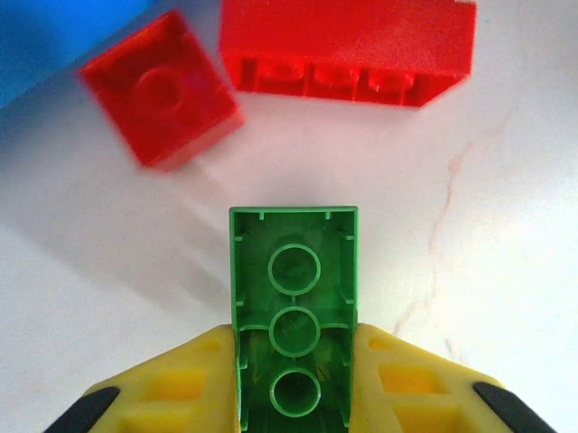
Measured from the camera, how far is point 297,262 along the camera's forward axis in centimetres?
9.5

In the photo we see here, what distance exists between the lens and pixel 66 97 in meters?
0.115

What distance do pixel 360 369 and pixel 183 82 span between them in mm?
82

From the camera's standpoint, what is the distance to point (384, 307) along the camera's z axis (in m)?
0.122

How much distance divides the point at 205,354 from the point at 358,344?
34mm

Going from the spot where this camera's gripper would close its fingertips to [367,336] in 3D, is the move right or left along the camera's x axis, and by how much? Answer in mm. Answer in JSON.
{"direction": "right", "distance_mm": 17}

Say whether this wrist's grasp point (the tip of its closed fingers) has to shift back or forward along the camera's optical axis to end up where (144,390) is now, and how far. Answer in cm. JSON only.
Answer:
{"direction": "back", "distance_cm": 2.9}

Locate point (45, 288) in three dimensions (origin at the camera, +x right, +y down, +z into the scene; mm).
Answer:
(-82, 24, 118)

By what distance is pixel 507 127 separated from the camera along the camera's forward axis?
0.121m

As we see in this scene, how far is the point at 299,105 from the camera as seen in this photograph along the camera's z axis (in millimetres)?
118

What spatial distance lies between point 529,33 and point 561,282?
3.43 inches

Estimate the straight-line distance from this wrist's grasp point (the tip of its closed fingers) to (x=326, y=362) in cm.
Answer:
1.0

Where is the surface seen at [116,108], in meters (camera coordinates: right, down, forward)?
(-0.046, -0.029, 0.094)

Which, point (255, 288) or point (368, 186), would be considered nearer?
point (255, 288)

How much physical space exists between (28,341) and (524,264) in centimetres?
17.2

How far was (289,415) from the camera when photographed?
0.084 m

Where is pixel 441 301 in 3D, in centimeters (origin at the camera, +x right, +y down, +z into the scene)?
(5.3, 3.0, 12.3)

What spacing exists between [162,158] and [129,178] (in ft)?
0.096

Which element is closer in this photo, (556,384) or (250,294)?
(250,294)

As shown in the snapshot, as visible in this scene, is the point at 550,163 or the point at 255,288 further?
the point at 550,163

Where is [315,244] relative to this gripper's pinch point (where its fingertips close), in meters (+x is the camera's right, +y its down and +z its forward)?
(0.006, -0.027, 0.004)

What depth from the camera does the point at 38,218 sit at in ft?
0.383

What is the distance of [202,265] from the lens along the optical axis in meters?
0.119

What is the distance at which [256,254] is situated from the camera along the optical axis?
0.315 feet
